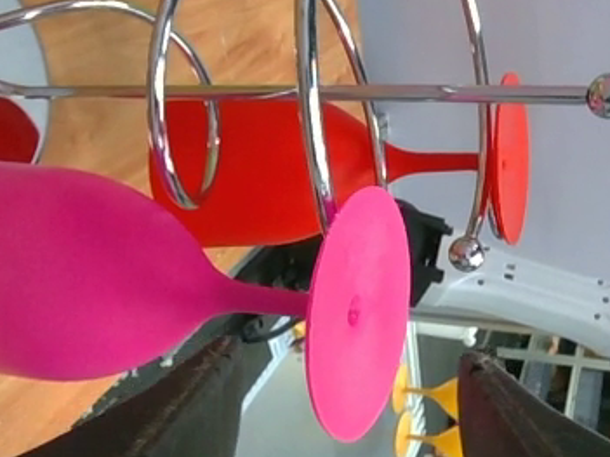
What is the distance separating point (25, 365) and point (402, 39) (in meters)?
0.728

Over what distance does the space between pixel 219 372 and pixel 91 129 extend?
1.146 feet

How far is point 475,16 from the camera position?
28.2 centimetres

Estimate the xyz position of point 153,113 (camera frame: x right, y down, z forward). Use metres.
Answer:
(-0.048, -0.037, 0.224)

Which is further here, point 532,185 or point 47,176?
point 532,185

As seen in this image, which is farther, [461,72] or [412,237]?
[461,72]

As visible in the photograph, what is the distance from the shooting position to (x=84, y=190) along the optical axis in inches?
9.36

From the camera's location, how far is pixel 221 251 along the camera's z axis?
0.573 m

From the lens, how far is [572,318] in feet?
1.929

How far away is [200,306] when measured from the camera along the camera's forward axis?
0.227 meters

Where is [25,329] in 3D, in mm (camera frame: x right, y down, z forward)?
(-90, 33, 222)

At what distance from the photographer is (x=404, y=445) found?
1.058 metres

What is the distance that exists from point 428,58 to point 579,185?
25.0 centimetres

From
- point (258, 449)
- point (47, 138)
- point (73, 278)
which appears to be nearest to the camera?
point (73, 278)

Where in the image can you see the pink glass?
[42, 296]

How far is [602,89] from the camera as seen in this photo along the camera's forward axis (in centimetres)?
20.0

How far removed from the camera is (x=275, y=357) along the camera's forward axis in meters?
0.664

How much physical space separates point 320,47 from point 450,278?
0.290 meters
